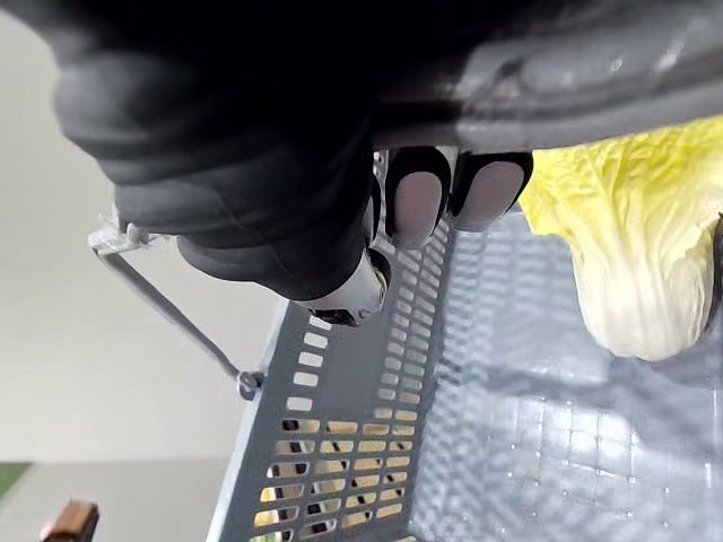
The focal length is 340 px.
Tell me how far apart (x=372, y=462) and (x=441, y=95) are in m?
0.267

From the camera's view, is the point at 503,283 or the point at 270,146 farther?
the point at 503,283

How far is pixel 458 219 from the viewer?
0.105 metres

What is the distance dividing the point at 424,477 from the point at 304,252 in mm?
283

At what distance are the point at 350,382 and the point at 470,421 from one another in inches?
4.32

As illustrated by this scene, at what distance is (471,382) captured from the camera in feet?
0.930

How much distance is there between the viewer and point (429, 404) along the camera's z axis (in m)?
0.299

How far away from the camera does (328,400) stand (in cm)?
23.1

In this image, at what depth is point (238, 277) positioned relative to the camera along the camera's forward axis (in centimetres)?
7.6

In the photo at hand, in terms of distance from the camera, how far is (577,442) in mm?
231

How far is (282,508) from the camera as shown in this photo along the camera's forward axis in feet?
0.665

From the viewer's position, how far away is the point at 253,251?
0.222ft

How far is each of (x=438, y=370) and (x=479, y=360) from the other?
37 mm

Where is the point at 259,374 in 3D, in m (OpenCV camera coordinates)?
(-0.054, 0.052, 0.197)

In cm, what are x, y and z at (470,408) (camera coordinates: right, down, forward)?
(9.7, 10.2, 27.9)

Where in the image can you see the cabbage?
(633, 250)

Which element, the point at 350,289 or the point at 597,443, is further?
the point at 597,443

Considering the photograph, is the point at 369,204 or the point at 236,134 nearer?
the point at 236,134
